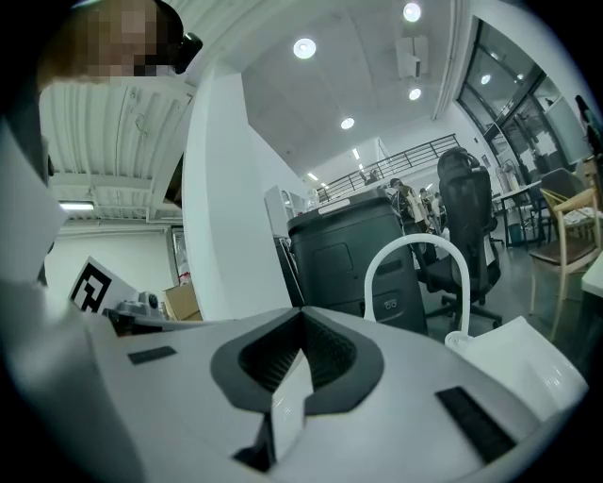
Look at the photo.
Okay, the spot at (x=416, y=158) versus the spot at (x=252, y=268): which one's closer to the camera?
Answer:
Should be the spot at (x=252, y=268).
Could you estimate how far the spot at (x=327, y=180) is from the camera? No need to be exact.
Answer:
Maybe 570 cm.
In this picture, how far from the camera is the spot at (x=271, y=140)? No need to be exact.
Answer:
Its depth is about 435 cm.
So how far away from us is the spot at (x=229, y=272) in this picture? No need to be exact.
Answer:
35 cm or so.
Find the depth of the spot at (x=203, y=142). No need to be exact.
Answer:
Approximately 38 cm.
